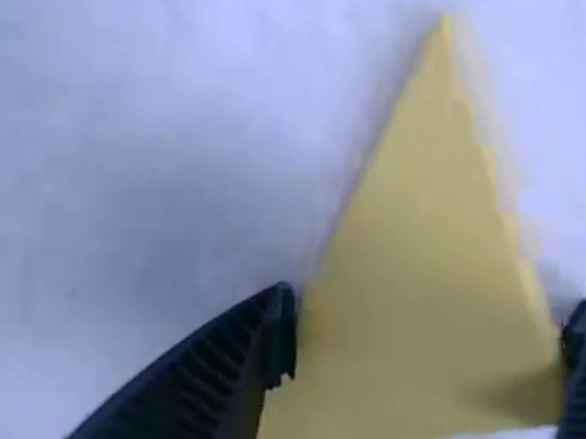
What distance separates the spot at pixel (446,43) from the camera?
The camera is 4 inches from the spot at pixel (446,43).

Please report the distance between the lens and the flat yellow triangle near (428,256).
Roughly 4 inches.

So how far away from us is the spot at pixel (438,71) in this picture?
Around 4 inches.

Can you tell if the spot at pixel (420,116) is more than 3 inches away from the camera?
yes

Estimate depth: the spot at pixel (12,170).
Maybe 5 inches.

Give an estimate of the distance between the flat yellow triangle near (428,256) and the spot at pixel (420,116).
Estimated: 1 inch.

